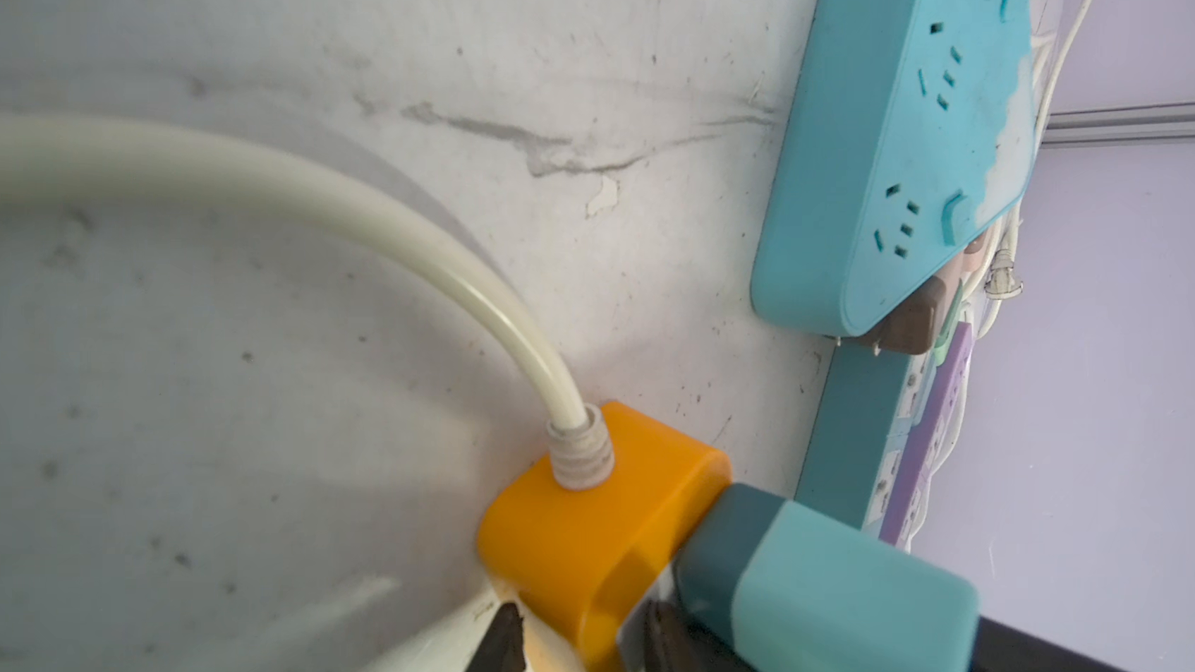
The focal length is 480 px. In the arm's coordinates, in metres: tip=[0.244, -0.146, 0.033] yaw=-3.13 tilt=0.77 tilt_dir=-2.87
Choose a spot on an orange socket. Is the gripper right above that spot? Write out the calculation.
Orange socket: pixel (582, 531)
Going straight down, the gripper lands at: (584, 636)
Error right in the image ~ 0.000 m
Error up in the image ~ 0.022 m
Image right, in the arm's axes = (cos(yaw), sin(yaw)) = (cos(-3.13), sin(-3.13)) = (-1.000, -0.012)
Image up, in the arm's axes = (-sin(yaw), cos(yaw)) = (0.012, -1.000)
Move = error right * image right + error up * image up = 0.000 * (-1.000, -0.012) + 0.022 * (0.012, -1.000) = (0.000, -0.022) m
New position = tip + move = (0.244, -0.146) + (0.000, -0.022) = (0.244, -0.168) m
Length of the move = sqrt(0.000**2 + (-0.022)**2) = 0.022 m
Lined up (within 0.02 m)? 0.022 >= 0.02, so no
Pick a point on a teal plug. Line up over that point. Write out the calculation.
Teal plug: pixel (837, 619)
Going straight down, the gripper lands at: (584, 636)
Error right in the image ~ 0.021 m
Error up in the image ~ 0.016 m
Image right, in the arm's axes = (cos(yaw), sin(yaw)) = (cos(-3.13), sin(-3.13)) = (-1.000, -0.012)
Image up, in the arm's axes = (-sin(yaw), cos(yaw)) = (0.012, -1.000)
Move = error right * image right + error up * image up = 0.021 * (-1.000, -0.012) + 0.016 * (0.012, -1.000) = (-0.021, -0.016) m
New position = tip + move = (0.244, -0.146) + (-0.021, -0.016) = (0.223, -0.162) m
Length of the move = sqrt((-0.021)**2 + (-0.016)**2) = 0.026 m
Already lined up (within 0.02 m)? 0.026 >= 0.02, so no
